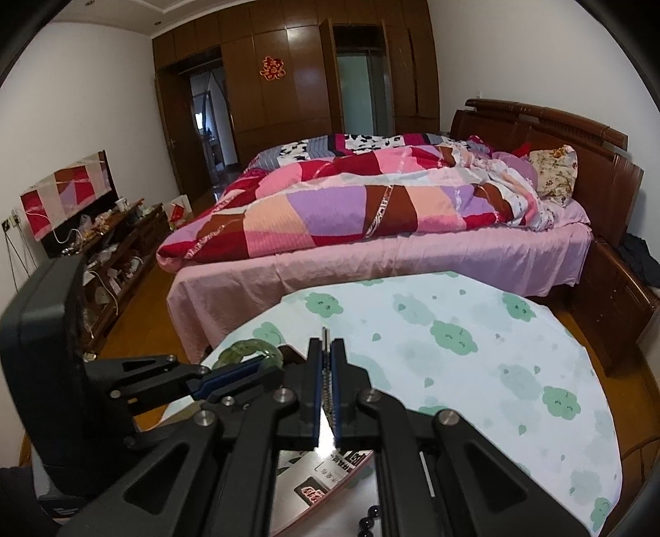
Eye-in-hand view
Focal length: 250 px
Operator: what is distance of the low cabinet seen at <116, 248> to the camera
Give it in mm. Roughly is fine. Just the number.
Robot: 1329
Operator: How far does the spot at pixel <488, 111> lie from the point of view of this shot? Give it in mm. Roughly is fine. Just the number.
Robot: 1482
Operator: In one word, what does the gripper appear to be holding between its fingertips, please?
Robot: Chain
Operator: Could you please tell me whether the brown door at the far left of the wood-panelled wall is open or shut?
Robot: The door is open.
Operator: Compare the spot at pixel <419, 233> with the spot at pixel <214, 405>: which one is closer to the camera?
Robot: spot at pixel <214, 405>
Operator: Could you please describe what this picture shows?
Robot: A black gripper reaches over a table with a green-patterned white cover in a bedroom, with a wooden bed and colourful quilts behind it.
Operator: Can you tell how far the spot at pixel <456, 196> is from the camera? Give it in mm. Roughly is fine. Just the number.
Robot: 825
